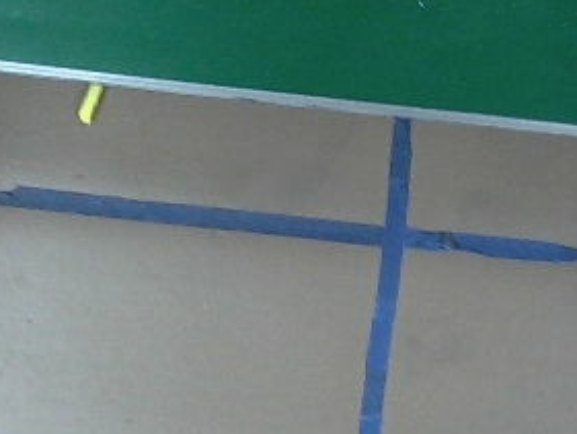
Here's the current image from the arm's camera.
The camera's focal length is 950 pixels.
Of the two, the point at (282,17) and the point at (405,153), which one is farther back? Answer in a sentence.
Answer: The point at (405,153) is the farther one.
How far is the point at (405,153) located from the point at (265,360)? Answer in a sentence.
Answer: They're about 11.5 cm apart.
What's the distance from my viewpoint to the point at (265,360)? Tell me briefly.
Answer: 43.5 cm or so.
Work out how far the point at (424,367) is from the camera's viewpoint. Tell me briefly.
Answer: 43.6 cm from the camera.
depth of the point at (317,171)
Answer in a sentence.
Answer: It's about 43.6 cm away.
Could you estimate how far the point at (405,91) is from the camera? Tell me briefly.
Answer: 37.1 cm or so.
